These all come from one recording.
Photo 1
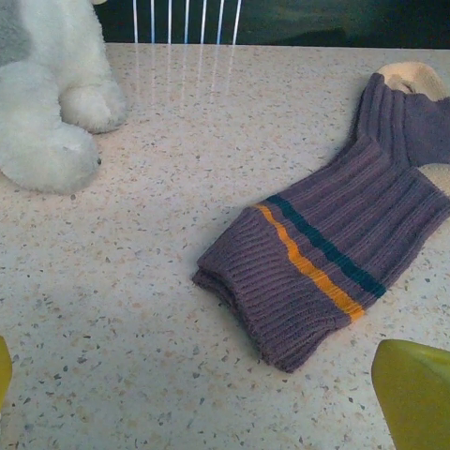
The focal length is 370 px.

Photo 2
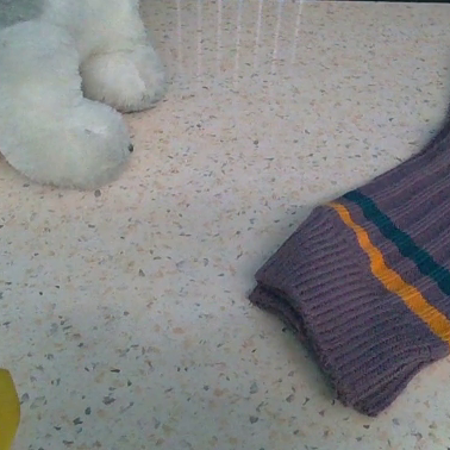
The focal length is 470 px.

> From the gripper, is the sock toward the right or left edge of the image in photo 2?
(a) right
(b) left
a
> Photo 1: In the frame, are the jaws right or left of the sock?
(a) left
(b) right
a
